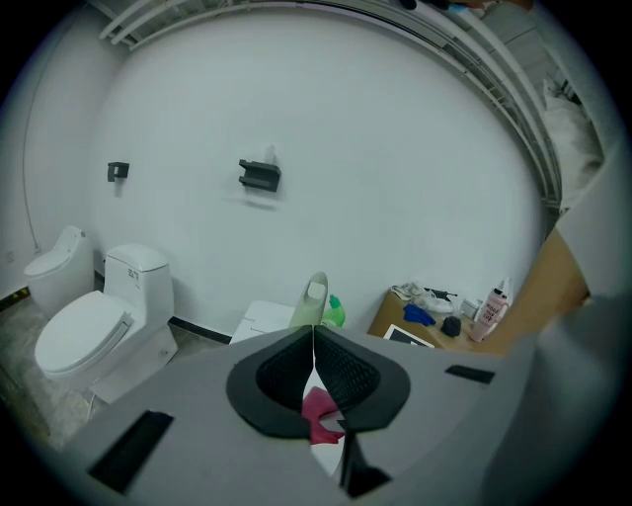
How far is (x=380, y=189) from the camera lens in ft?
2.047

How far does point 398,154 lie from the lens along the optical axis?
1.899 feet

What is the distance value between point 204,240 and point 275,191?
1.407 ft

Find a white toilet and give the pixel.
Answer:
(91, 325)

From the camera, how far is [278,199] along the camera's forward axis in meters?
0.614

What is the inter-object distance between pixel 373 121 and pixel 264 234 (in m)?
0.745

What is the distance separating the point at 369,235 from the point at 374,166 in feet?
1.063

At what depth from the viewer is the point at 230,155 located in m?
0.541

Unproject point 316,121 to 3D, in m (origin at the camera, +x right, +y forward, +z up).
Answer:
(0.008, 0.523, 0.585)

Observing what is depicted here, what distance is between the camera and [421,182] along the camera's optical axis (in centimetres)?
61.9

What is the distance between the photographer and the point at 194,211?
59.7cm

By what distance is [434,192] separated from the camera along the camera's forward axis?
0.636m

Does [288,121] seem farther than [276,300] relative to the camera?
No

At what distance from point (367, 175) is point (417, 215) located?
335 millimetres

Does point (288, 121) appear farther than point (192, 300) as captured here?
No

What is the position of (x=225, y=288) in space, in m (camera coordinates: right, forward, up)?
(-0.474, 0.715, -0.180)

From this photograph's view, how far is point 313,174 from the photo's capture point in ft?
1.944

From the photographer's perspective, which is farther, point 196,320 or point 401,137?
point 196,320
